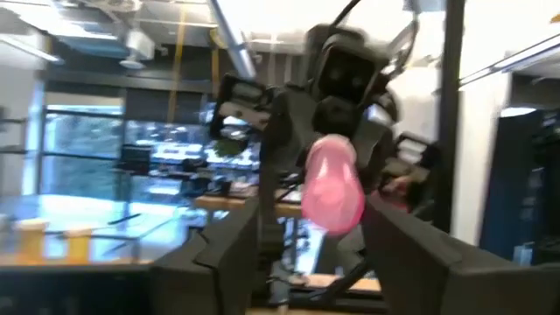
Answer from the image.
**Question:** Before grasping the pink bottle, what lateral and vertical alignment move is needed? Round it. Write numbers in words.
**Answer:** One centimetre right / one centimetre up

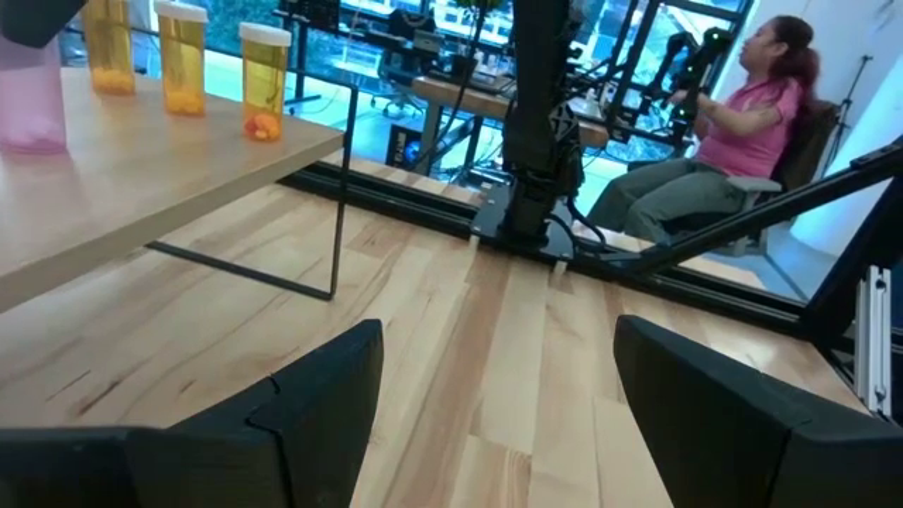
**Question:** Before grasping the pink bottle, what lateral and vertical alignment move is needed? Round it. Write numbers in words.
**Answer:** Eighteen centimetres left / five centimetres up

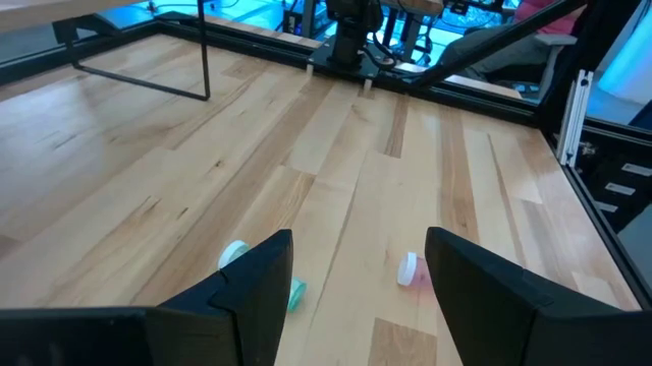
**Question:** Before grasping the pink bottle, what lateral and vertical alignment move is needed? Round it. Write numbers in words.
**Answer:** Six centimetres right / ten centimetres down

